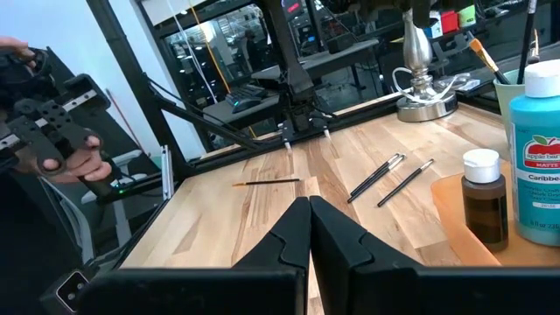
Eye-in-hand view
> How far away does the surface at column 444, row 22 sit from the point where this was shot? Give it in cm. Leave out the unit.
230
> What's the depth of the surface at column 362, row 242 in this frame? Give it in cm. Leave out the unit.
7
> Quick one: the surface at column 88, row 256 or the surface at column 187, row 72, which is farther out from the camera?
surface at column 187, row 72
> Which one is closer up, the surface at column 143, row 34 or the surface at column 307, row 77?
surface at column 307, row 77
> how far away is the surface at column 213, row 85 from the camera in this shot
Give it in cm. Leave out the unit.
353
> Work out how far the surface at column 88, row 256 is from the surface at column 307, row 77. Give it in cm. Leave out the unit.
127
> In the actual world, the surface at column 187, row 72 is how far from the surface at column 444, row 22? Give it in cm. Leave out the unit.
279
